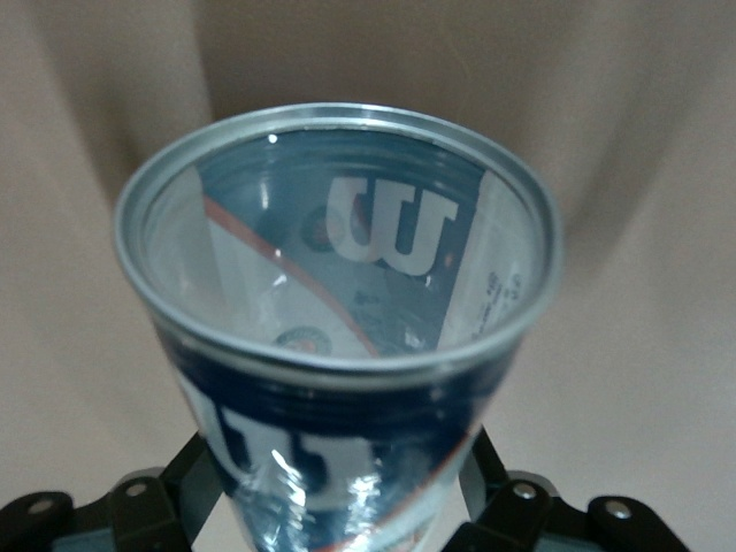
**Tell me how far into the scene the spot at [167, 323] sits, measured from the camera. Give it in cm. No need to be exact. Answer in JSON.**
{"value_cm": 11}

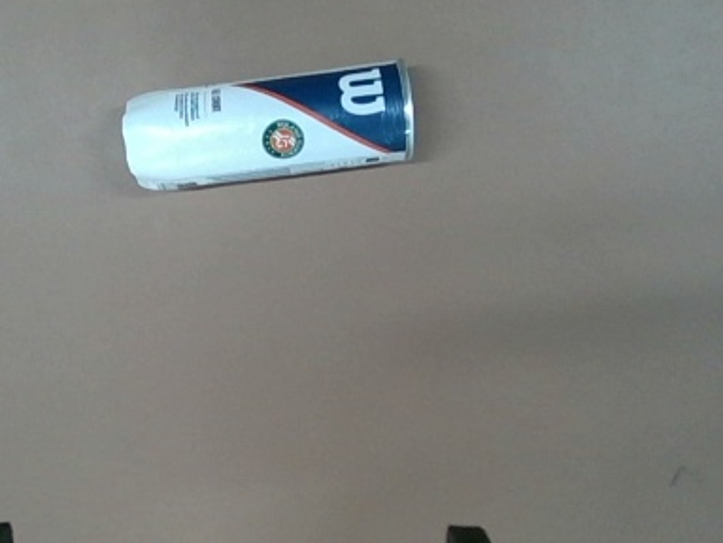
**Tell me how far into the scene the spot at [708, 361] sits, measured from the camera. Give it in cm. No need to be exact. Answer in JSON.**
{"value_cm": 65}

